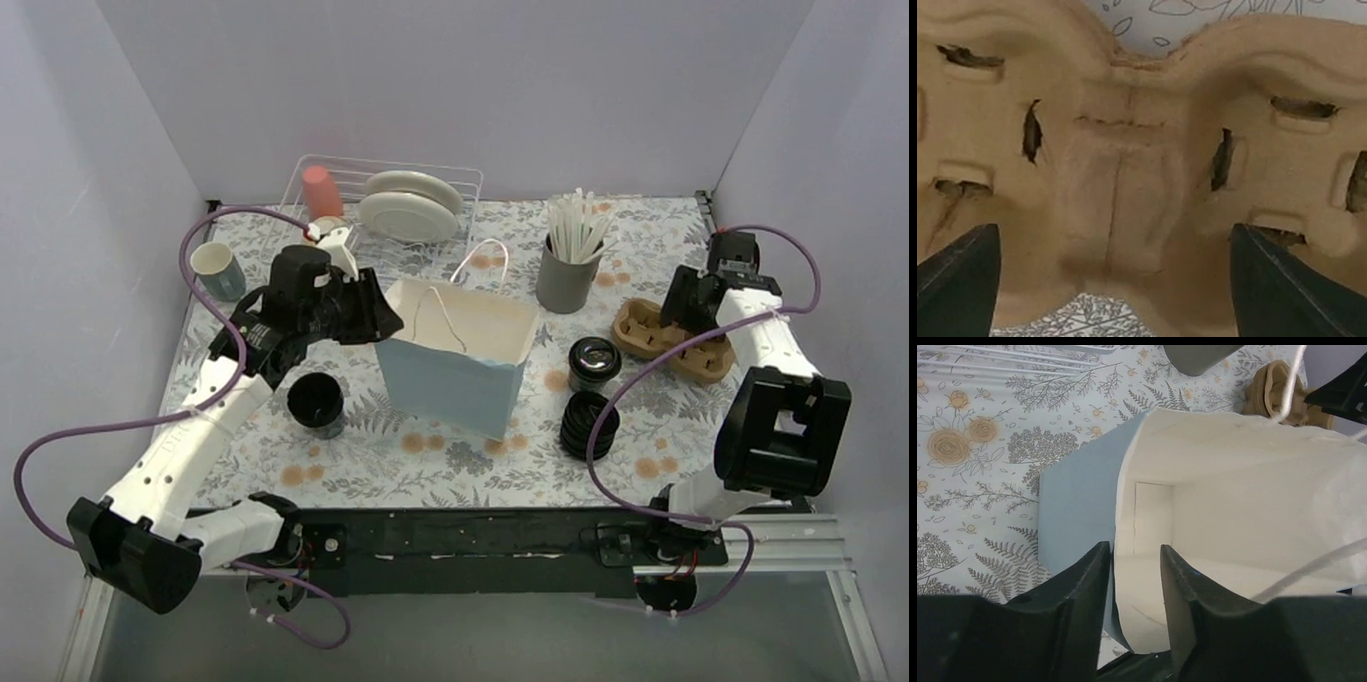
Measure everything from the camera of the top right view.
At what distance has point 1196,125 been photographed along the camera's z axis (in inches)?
7.10

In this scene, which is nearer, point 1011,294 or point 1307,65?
point 1307,65

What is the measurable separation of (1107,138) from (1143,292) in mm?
49

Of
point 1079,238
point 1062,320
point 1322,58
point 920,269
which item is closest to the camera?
point 920,269

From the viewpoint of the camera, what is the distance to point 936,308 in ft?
0.321

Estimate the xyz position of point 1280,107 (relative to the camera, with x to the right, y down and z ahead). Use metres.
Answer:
(0.045, -0.020, 0.200)

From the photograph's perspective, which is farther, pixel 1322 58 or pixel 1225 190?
pixel 1225 190

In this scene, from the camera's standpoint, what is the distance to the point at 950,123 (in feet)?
0.681

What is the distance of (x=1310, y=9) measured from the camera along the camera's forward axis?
216mm

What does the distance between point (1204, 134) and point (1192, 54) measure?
0.037 m

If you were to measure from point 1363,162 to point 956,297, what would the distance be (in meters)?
0.146

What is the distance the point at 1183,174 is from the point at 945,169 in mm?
89

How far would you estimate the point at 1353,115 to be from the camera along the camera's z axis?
0.656 feet

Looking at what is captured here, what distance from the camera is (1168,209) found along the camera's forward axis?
0.173 m

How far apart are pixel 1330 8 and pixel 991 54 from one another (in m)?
0.118

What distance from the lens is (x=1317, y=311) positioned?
0.300 ft

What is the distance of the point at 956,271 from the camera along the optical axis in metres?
0.111

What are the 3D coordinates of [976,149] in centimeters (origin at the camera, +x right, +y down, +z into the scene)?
(-5.7, -0.7, 21.1)

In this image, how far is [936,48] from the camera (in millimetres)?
197

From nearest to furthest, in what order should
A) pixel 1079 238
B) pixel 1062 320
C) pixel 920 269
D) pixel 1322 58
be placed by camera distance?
pixel 920 269 < pixel 1322 58 < pixel 1079 238 < pixel 1062 320

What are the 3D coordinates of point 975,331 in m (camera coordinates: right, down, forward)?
(-0.034, 0.033, 0.124)

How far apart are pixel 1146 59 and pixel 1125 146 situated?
0.080 feet

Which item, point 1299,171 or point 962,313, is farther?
point 1299,171
